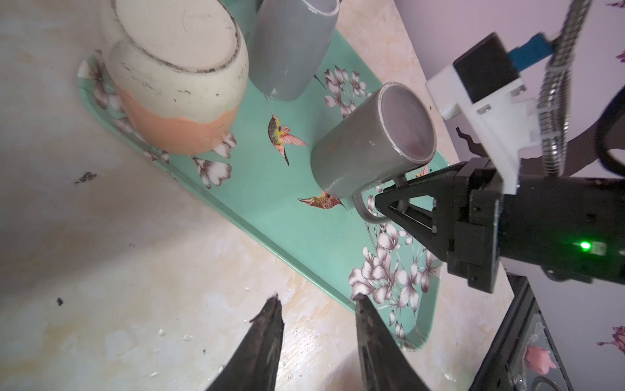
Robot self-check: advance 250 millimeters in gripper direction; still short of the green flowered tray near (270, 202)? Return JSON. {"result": false}
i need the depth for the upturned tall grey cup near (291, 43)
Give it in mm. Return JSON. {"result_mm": 204}
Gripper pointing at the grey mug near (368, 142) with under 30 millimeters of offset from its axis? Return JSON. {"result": false}
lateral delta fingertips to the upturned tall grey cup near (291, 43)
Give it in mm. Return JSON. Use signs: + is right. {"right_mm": -20}
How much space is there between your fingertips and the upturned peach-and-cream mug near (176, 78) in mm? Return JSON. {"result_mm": 139}
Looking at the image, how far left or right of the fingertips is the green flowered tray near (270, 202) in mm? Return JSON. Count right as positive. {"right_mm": -46}
